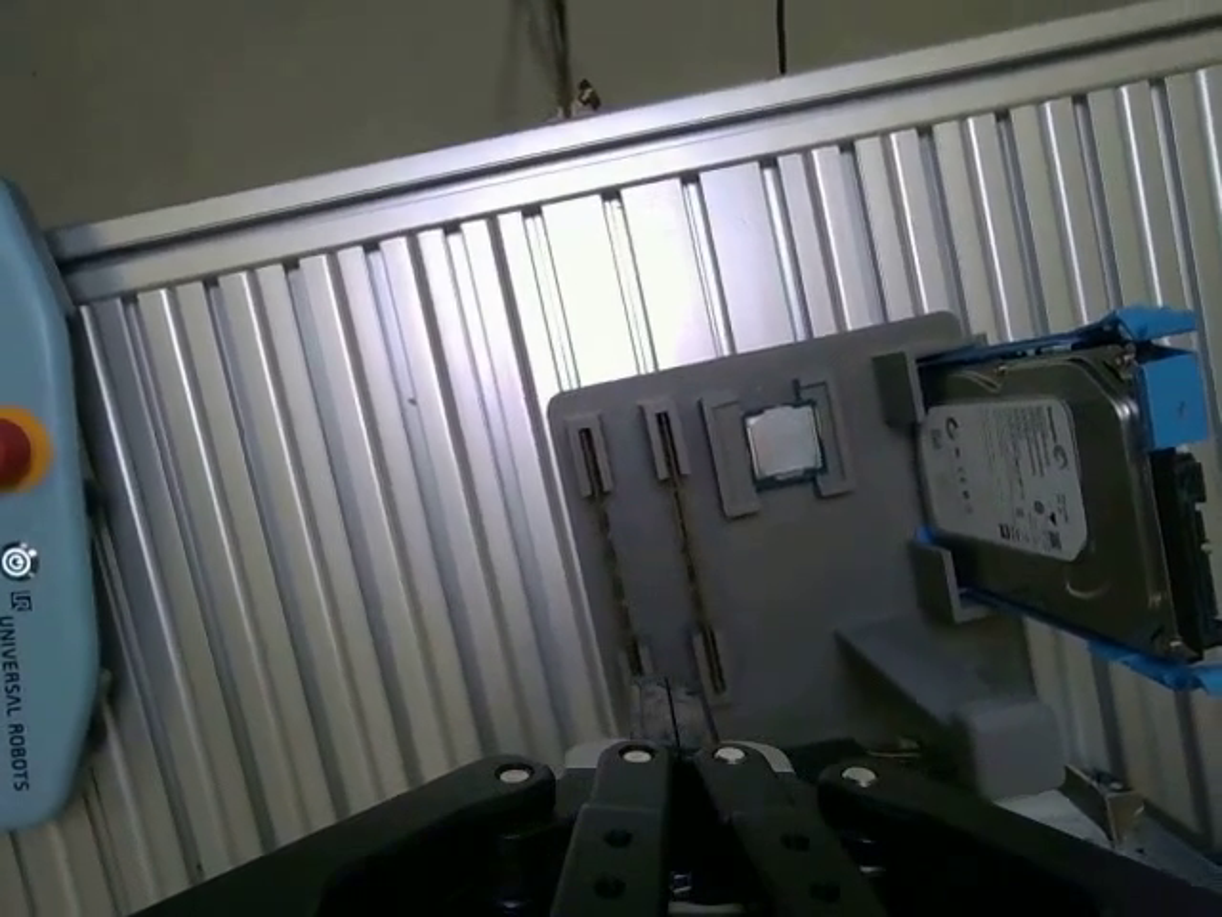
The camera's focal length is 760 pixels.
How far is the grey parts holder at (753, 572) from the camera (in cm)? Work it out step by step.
True size ≈ 16.6 cm
Opposite edges: (599, 637), (943, 559)
Size in pixels = √((943 − 599)² + (637 − 559)²) = 353 px
Depth = focal length × true size ÷ size in pixels = 760 × 16.6 ÷ 353 = 35.7 cm
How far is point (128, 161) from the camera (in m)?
1.08
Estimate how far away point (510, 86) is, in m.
1.05
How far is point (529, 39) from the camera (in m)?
1.07
